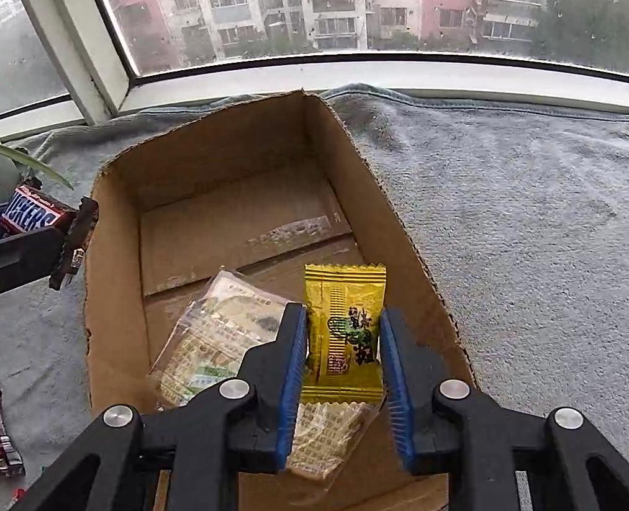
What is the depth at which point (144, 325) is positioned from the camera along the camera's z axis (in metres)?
0.234

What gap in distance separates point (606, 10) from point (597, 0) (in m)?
0.016

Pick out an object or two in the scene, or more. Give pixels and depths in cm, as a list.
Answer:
- open cardboard box [238,151]: 27.0 cm
- grey towel [617,262]: 21.2 cm
- small yellow packet [345,325]: 11.9 cm

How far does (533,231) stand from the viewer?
0.237 meters

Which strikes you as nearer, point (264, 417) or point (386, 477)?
point (264, 417)

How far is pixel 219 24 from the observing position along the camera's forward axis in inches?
12.20

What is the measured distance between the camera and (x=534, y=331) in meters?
0.203

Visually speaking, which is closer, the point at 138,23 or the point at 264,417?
the point at 264,417

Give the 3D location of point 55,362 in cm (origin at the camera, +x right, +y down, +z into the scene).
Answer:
(-19.6, 8.5, 23.3)

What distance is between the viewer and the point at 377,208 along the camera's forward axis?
8.01 inches

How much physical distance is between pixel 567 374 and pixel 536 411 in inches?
1.22

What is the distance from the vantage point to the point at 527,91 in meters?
0.293

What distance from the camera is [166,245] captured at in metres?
0.265

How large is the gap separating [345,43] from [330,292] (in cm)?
29.1

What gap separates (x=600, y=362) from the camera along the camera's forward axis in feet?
0.601

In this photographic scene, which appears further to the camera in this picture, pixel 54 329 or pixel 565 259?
pixel 54 329

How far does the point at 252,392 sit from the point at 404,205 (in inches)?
8.22

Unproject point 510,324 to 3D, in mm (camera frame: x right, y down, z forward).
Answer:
(118, 44, 208)
